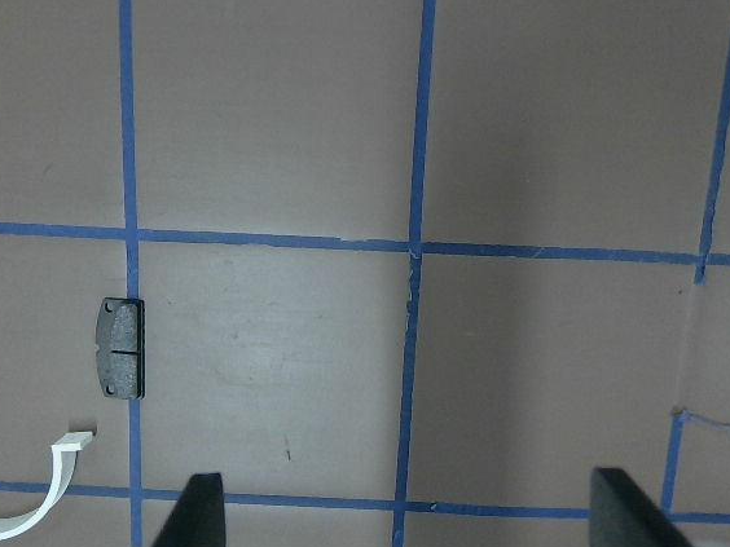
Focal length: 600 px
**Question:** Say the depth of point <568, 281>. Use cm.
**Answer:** 51.0 centimeters.

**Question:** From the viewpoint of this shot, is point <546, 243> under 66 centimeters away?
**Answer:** Yep.

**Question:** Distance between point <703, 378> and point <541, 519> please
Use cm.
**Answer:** Best guess: 19.0 centimeters.

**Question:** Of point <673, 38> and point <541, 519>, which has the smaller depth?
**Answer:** Point <673, 38> is closest.

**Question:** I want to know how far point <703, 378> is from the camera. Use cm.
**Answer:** Around 52.6 centimeters.

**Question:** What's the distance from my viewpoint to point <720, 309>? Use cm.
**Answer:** Around 51.5 centimeters.

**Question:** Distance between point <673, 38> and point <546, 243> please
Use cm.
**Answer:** Roughly 18.8 centimeters.

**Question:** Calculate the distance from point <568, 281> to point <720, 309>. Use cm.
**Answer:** I'd say 13.3 centimeters.

